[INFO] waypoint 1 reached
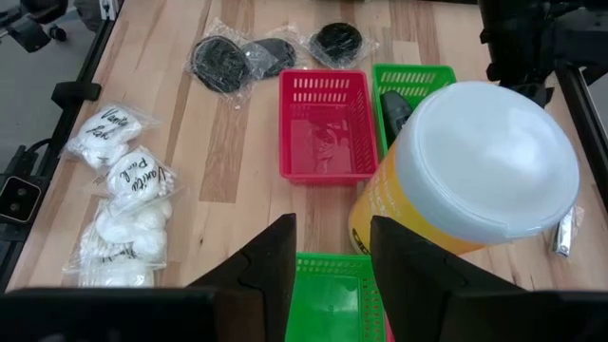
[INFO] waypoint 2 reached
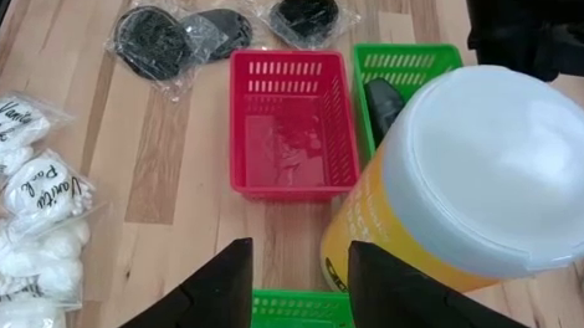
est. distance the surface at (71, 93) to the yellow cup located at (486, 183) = 41.0 centimetres
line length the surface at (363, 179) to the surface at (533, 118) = 9.4 centimetres
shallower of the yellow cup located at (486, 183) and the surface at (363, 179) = the yellow cup located at (486, 183)
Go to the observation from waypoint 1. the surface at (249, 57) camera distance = 45.5 centimetres
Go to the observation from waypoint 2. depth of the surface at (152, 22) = 45.5 centimetres
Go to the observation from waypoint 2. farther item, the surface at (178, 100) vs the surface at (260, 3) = the surface at (260, 3)
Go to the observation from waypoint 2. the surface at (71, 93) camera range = 42.2 centimetres
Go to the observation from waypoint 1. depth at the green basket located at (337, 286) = 35.1 centimetres
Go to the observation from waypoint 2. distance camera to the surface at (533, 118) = 20.4 centimetres
